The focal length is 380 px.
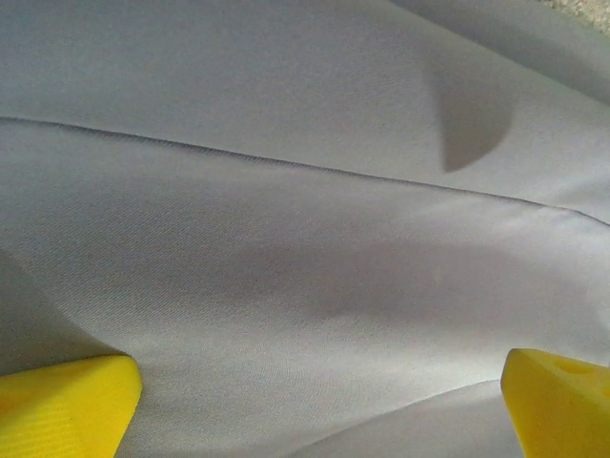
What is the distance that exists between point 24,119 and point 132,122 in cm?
1.7

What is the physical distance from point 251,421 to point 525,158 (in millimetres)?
117

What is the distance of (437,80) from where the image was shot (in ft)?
0.309

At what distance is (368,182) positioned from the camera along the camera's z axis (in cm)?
9.7

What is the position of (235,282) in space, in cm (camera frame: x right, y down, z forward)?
(-1.8, 1.3, 9.2)

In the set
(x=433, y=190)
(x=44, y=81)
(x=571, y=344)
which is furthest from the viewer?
(x=571, y=344)

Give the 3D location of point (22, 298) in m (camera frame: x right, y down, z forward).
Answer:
(-0.059, 0.014, 0.076)

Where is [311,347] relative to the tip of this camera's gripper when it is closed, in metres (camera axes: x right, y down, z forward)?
(-0.001, 0.000, 0.018)

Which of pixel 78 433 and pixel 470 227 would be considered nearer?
pixel 78 433

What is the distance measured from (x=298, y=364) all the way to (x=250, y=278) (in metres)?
0.035

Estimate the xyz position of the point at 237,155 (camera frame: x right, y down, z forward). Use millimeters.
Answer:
(-16, -16, 81)

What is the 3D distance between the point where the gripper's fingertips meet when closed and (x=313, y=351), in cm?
1.9

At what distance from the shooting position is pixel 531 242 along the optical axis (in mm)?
135

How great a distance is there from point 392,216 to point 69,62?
0.080 metres

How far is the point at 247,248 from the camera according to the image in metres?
0.090

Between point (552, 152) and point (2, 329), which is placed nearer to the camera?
point (2, 329)

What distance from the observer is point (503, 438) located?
0.187 meters

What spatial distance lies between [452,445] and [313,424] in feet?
0.273

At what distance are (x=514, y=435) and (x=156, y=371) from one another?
187 millimetres

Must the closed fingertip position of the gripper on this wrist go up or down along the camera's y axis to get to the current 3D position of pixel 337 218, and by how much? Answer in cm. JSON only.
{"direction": "up", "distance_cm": 3.8}

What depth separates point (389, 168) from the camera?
98 millimetres

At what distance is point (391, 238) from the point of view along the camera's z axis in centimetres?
10.7

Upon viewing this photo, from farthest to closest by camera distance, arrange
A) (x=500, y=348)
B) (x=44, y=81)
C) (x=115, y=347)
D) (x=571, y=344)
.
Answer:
(x=571, y=344) > (x=500, y=348) > (x=115, y=347) > (x=44, y=81)

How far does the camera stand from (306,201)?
0.092 m

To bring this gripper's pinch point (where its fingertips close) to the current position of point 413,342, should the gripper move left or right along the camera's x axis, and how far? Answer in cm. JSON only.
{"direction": "right", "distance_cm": 3.4}

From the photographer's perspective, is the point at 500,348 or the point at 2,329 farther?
the point at 500,348

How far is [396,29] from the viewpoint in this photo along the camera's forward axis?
0.280 ft
